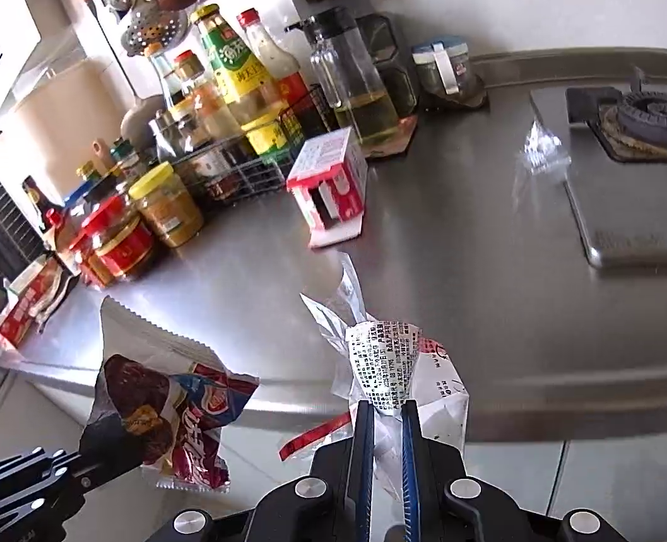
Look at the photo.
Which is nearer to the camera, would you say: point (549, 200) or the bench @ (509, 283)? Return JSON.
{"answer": "bench @ (509, 283)"}
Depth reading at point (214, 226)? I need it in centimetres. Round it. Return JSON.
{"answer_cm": 52}
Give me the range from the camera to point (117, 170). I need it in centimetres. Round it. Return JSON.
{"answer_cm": 59}
